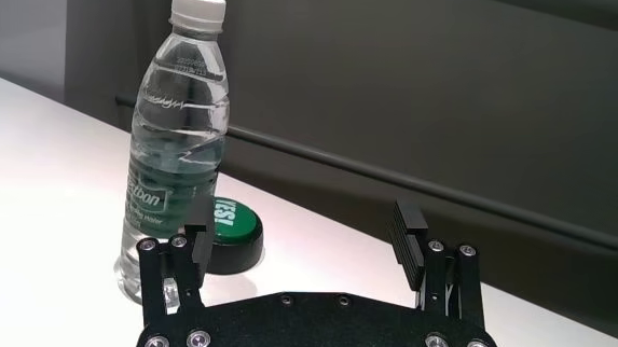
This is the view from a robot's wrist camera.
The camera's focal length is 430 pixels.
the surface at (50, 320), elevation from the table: 0.0 inches
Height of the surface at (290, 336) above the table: 6.5 inches
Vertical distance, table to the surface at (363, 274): 0.0 inches
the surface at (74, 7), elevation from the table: 5.0 inches
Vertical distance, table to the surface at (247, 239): 1.2 inches
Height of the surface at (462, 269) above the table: 6.7 inches
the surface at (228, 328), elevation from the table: 6.4 inches
